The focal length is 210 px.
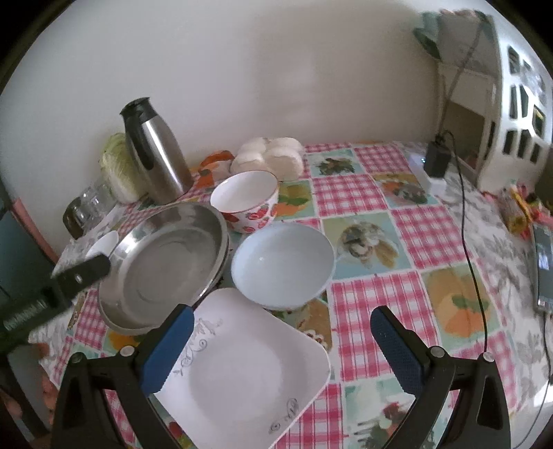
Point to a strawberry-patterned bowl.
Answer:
[245,203]

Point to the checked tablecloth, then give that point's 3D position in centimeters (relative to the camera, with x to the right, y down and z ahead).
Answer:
(380, 193), at (18.5, -9.2, 35.5)

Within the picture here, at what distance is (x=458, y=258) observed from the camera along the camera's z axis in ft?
0.781

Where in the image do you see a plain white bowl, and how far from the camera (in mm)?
(283,266), 259 mm

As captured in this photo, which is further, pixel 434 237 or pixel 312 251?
pixel 434 237

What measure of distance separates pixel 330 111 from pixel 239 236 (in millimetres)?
437

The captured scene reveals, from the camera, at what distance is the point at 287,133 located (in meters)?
0.547

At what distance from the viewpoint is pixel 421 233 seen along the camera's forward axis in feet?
0.929

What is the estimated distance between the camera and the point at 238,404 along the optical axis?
172 millimetres

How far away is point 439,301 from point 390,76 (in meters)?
0.579

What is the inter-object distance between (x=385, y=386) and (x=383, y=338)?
0.465 ft

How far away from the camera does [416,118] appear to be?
18.43 inches

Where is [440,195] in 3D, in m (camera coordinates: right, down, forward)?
(0.322, -0.097, 0.331)

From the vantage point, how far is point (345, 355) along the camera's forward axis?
199 millimetres

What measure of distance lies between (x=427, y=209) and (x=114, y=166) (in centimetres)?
71.5

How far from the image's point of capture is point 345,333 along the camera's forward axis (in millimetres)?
216

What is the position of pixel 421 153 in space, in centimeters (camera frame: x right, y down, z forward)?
(38.3, -24.4, 44.4)

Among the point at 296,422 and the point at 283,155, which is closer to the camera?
the point at 296,422

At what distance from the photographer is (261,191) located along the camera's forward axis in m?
0.357

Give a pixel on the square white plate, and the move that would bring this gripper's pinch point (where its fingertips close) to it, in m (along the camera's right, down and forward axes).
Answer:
(242, 366), offset (-0.043, 0.097, 0.072)

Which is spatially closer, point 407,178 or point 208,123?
point 407,178
